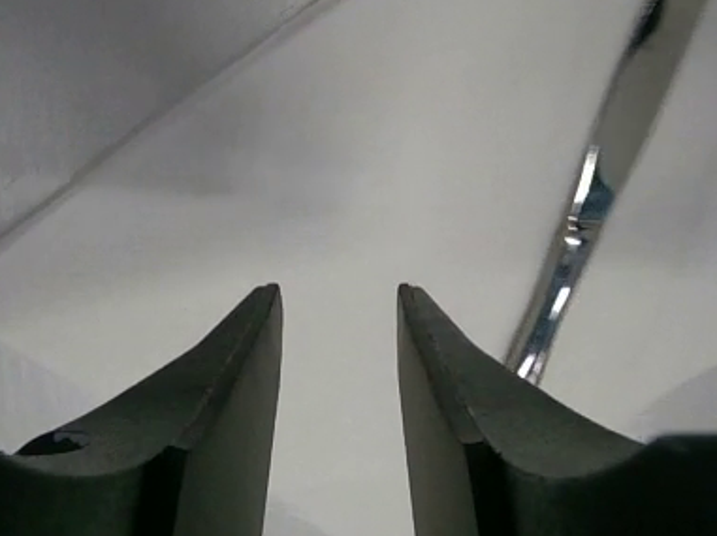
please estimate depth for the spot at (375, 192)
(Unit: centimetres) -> 17.3 cm
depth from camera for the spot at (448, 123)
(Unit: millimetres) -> 166 mm
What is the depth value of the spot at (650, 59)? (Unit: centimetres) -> 17.0 cm
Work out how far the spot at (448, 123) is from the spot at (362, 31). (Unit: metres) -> 0.032 m
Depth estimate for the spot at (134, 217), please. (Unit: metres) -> 0.160 m
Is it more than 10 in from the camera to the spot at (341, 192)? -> nope
